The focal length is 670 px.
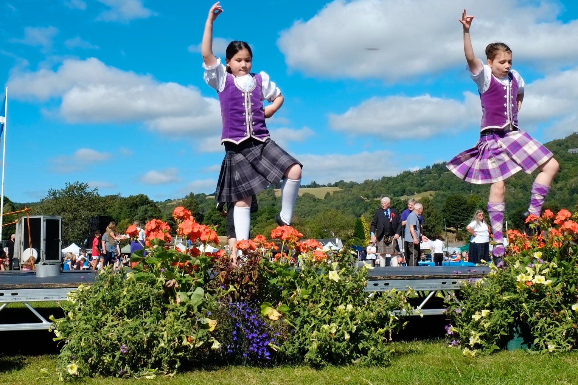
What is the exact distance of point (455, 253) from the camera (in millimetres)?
19542

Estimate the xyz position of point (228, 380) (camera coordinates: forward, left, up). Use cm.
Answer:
(381, 34, -105)

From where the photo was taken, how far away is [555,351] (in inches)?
180

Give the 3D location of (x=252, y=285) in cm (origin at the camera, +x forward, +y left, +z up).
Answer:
(428, 23, -58)

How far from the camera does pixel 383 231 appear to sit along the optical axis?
11.5 metres

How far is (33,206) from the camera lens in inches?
2374

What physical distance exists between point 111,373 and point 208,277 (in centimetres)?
79

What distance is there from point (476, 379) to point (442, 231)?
77.7m

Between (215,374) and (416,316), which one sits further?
(416,316)

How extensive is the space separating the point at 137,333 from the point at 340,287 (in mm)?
1292

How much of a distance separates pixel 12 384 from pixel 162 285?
3.31ft

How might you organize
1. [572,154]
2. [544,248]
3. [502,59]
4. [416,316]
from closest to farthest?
[544,248], [502,59], [416,316], [572,154]

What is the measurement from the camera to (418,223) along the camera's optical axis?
472 inches

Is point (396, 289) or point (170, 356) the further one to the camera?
point (396, 289)

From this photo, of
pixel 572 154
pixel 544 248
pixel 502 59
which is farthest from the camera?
pixel 572 154

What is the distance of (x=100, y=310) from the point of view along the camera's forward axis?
156 inches

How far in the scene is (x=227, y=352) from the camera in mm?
4274

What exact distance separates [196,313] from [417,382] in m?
1.30

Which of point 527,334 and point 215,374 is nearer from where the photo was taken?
point 215,374

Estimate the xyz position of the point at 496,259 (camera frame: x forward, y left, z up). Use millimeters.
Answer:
(5162, -1558, -498)

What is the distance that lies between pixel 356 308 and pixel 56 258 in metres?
8.35

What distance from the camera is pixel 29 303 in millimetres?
5351

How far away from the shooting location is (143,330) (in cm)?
387
